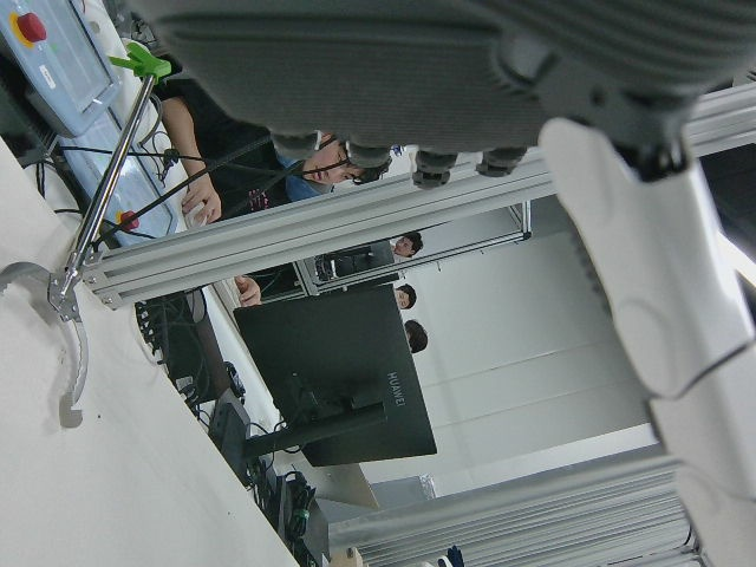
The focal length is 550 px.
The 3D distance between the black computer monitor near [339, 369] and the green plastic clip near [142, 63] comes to 27.2 in.
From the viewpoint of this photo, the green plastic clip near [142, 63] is 39.1 in away.
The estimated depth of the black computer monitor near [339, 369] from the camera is 44.6 in.
